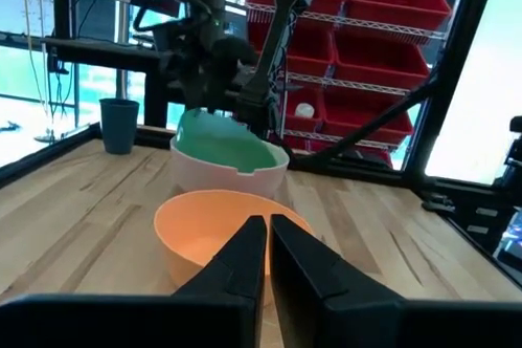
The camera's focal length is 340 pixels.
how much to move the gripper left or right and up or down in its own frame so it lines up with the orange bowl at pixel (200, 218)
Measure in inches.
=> left 2.0 inches, then down 5.4 inches
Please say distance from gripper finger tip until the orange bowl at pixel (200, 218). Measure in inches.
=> 12.3 inches
